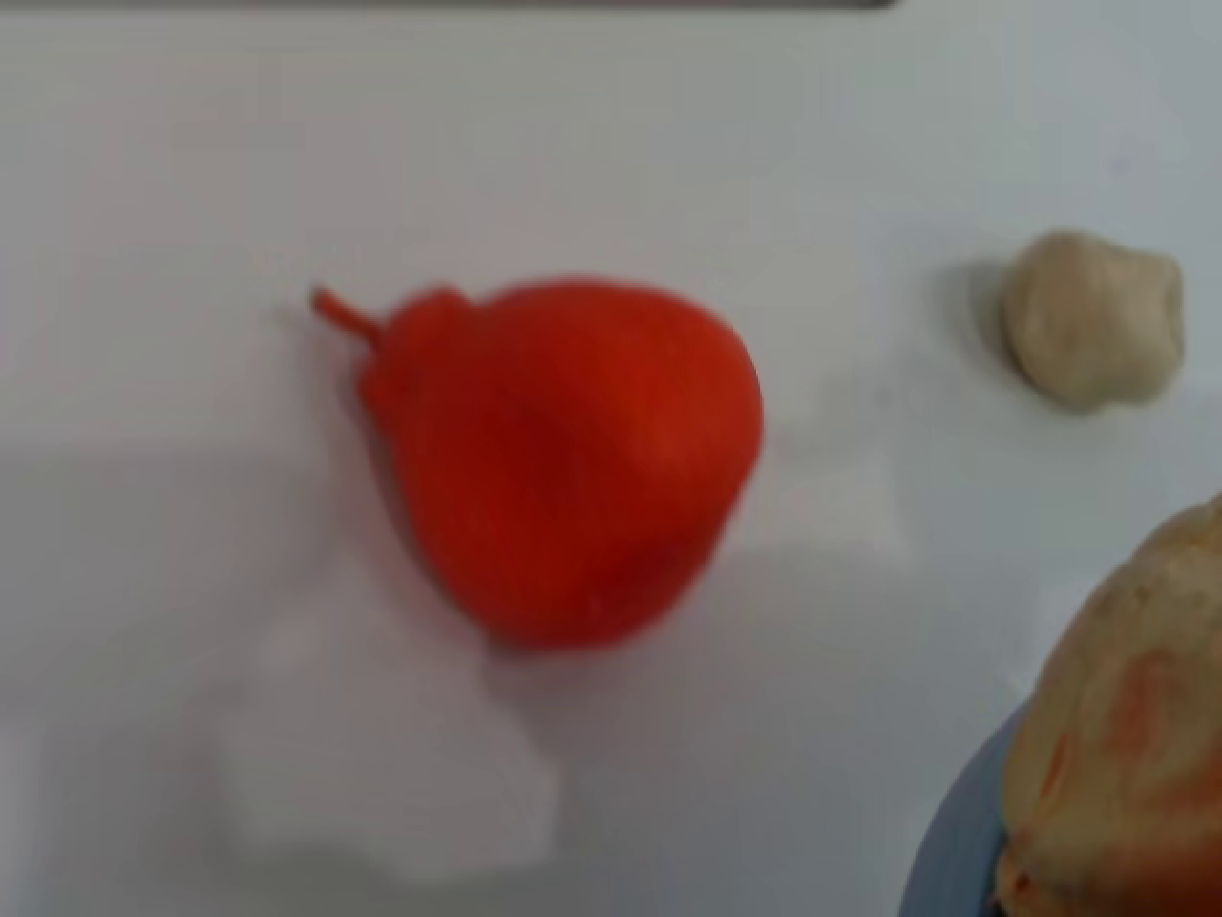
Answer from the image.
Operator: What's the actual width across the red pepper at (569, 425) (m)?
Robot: around 0.076 m
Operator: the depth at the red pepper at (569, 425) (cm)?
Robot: around 22.2 cm
